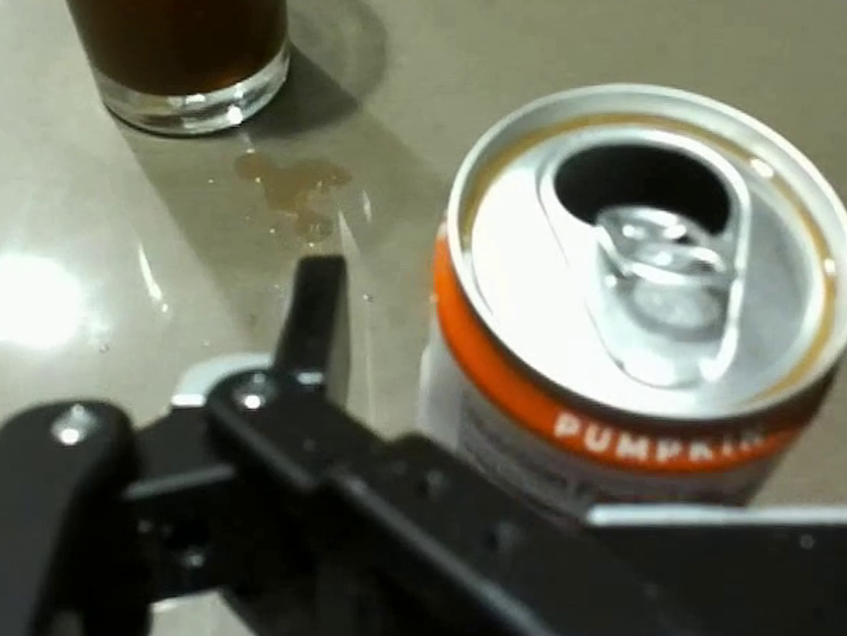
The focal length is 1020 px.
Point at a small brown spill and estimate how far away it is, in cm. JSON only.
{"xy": [294, 182], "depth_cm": 30.9}
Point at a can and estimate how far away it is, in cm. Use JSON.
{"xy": [652, 268], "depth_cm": 13.4}
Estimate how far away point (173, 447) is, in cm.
11.2
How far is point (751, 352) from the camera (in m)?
0.13
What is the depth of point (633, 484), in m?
0.14
